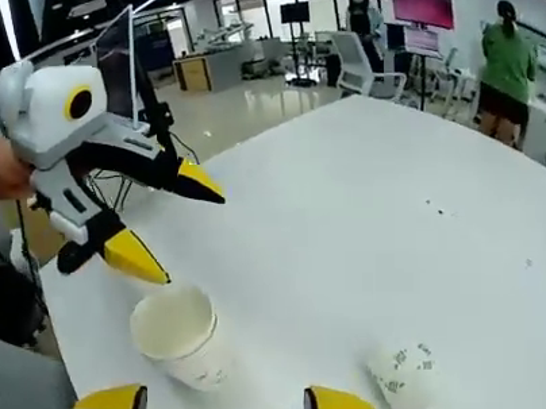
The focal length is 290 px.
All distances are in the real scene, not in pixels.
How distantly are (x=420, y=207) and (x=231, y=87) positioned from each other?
4570 millimetres

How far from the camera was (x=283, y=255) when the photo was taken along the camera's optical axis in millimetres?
398

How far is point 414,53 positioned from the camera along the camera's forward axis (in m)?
2.162

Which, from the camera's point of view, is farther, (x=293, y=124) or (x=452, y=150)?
(x=293, y=124)

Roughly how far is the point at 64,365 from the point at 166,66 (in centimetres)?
592.4

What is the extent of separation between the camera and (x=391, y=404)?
0.192 metres

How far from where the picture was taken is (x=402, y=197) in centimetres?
49.3

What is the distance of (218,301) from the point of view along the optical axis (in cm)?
34.1

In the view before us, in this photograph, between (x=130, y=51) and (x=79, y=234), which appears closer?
(x=79, y=234)

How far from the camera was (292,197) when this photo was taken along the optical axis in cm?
51.4

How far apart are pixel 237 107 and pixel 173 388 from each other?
3.638 m

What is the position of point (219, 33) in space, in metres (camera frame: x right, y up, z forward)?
(-0.779, 3.085, 4.302)

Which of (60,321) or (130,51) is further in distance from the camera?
(130,51)

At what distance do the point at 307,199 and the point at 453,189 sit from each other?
320 millimetres

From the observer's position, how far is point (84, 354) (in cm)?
27.3

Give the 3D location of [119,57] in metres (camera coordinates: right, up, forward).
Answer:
(-0.280, 0.306, 0.445)

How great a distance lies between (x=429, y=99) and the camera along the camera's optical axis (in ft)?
10.873

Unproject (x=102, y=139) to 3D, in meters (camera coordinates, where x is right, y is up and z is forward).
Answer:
(-0.142, 0.061, 0.206)

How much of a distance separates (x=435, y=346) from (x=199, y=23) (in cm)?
629.6

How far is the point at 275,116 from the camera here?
305.6 centimetres

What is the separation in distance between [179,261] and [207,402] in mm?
227

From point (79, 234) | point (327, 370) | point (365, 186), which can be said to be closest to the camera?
point (79, 234)

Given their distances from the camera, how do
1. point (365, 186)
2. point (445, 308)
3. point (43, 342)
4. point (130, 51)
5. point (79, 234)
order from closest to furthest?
point (79, 234) → point (445, 308) → point (130, 51) → point (365, 186) → point (43, 342)
